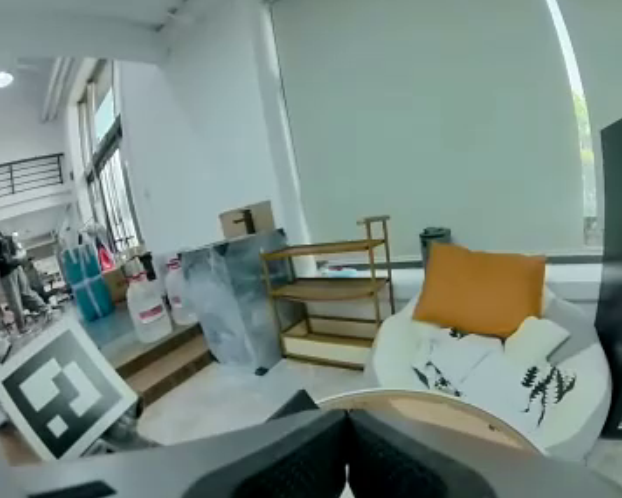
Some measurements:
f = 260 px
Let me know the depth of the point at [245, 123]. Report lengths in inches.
The point at [245, 123] sits about 69 inches away.
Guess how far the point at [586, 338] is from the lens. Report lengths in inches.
Somewhere near 23 inches.
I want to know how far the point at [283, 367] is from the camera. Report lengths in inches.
Somewhere near 58 inches.
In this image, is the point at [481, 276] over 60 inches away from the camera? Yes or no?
no
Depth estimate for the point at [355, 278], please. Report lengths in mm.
Roughly 1455 millimetres.
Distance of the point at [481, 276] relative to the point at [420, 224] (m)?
Looks like 0.55 metres.
